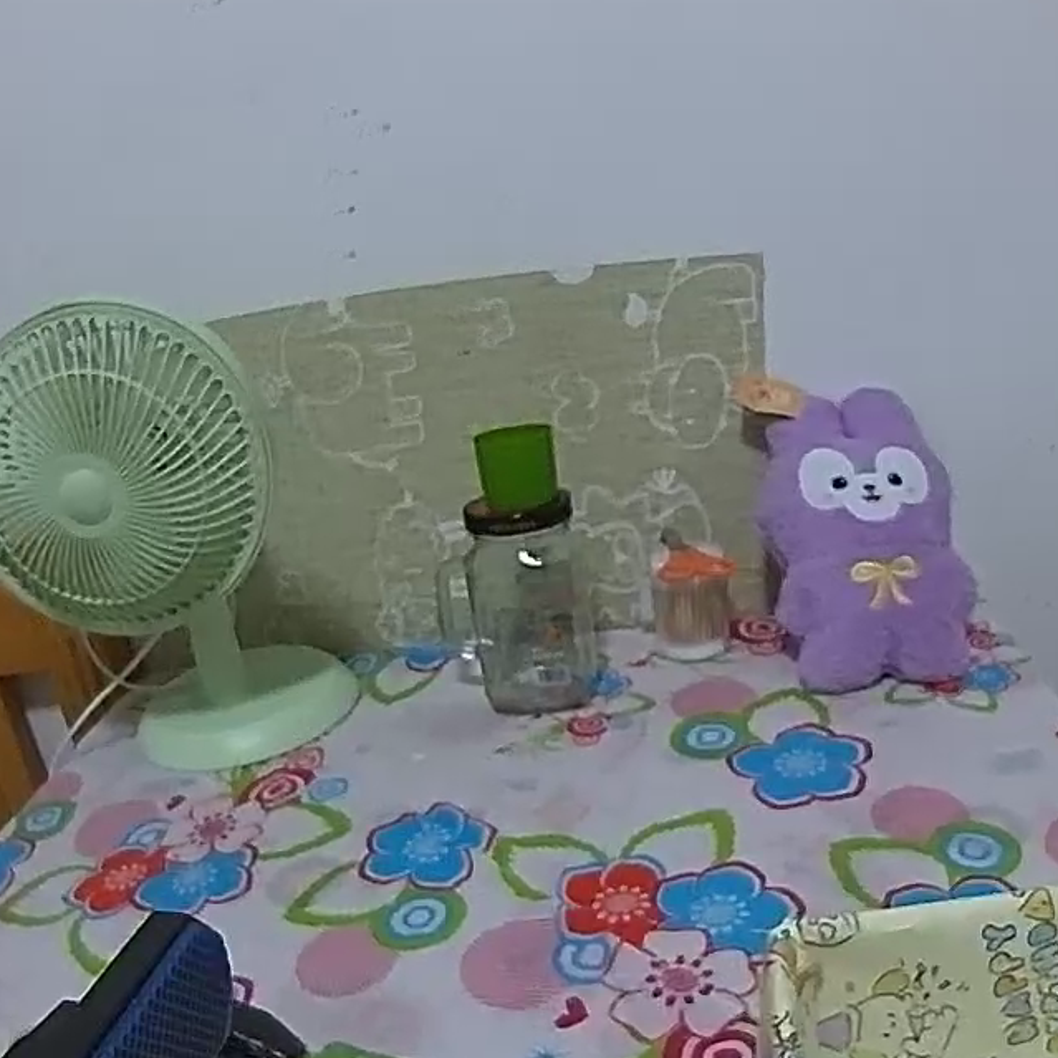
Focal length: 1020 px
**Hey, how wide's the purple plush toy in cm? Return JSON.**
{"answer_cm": 12.1}

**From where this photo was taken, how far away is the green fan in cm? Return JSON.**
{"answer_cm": 52.5}

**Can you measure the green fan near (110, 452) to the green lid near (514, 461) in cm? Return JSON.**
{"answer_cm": 25.2}

